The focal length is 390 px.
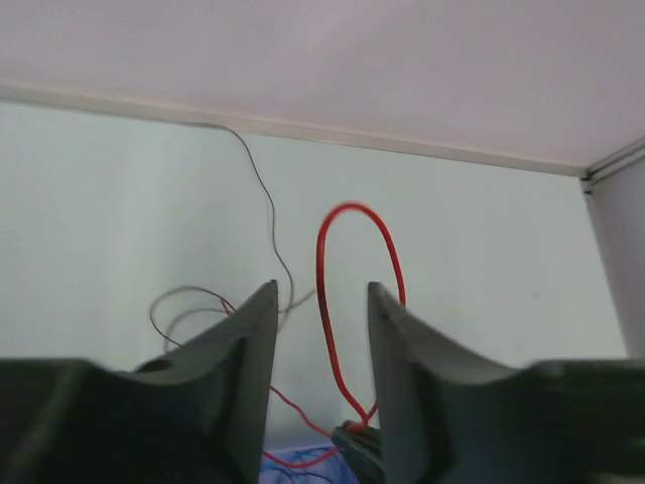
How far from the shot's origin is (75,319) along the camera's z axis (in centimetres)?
44.5

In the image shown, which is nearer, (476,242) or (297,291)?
(297,291)

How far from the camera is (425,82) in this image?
546 millimetres

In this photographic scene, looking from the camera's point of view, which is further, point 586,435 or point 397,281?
point 397,281

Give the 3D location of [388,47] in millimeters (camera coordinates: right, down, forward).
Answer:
(78, -245, 487)

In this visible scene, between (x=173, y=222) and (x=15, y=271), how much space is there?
0.179 metres

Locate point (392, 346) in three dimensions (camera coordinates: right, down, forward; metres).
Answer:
(0.018, 0.028, 0.108)

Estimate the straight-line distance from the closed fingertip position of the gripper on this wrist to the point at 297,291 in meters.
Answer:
0.386

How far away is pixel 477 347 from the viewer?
1.913 feet

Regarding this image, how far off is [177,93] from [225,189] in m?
0.148

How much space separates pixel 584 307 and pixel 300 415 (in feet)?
1.699

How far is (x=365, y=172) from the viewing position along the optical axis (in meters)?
0.626

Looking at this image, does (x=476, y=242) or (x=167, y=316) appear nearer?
(x=167, y=316)

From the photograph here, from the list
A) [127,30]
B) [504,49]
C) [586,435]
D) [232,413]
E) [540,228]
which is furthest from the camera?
[540,228]

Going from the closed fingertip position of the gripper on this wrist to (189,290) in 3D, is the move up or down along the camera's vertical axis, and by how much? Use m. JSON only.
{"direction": "down", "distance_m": 0.039}

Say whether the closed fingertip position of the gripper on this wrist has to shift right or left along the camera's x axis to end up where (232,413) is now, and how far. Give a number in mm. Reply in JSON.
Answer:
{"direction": "left", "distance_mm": 20}

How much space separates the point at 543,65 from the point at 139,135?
1.832ft

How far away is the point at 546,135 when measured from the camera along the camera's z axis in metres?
0.685

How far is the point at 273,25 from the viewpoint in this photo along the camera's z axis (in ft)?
1.468

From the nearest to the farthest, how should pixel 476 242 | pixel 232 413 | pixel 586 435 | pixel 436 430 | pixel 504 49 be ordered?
pixel 586 435 → pixel 436 430 → pixel 232 413 → pixel 504 49 → pixel 476 242

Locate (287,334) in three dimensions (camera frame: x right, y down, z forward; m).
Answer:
(-0.050, 0.115, 0.509)

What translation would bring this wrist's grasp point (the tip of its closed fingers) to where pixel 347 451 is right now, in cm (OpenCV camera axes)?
(1.5, 11.1, 9.4)

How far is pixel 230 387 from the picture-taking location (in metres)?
0.091

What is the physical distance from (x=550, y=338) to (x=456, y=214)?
0.249 m

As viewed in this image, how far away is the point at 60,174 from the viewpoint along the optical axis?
1.609 ft

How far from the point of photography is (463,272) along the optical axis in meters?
0.618

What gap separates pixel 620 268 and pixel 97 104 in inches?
37.10
